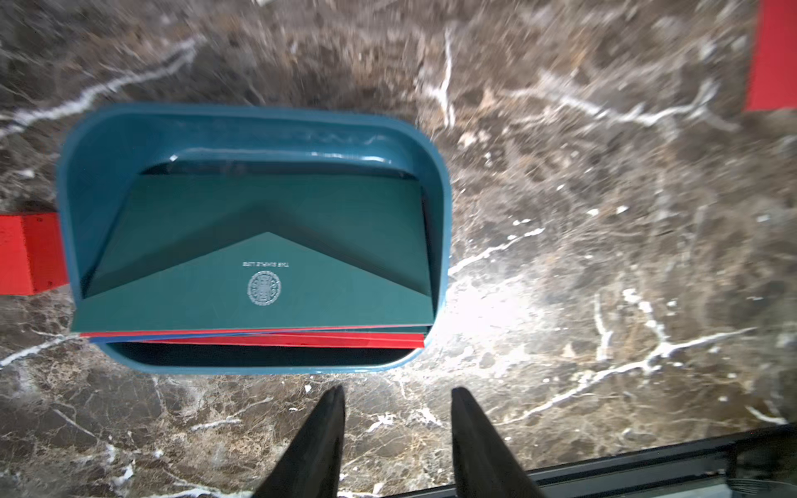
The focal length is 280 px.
In the photo, the teal storage box located at x=131, y=139 is found to the left of the gripper.
Along the tool axis, the dark green envelope located at x=258, y=251 sits beyond the tool tip by 97mm.
The gripper's remaining advance to be level with the teal storage box located at x=131, y=139 is 134mm.
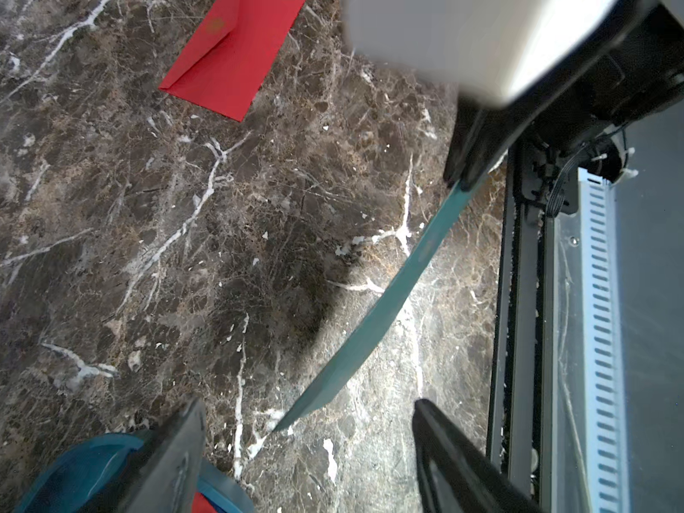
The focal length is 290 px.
In the photo, the red envelope located at x=221, y=66 is found to the left of the gripper.
Along the tool axis, the red envelope located at x=221, y=66 sits beyond the tool tip by 362mm.
